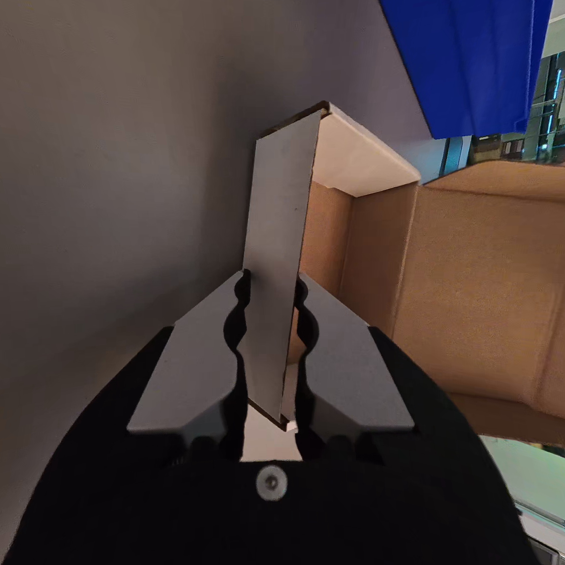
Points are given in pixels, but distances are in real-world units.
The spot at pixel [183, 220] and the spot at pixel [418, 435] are 5.0 inches apart.
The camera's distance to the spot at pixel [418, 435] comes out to 2.4 inches.
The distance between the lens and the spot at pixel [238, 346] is 6.2 inches.
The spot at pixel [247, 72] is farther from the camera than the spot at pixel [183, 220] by 0.8 inches.
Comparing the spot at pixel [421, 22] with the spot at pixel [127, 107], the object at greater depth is the spot at pixel [421, 22].
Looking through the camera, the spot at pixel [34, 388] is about 3.8 inches away.
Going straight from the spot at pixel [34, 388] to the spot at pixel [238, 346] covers 3.6 inches.
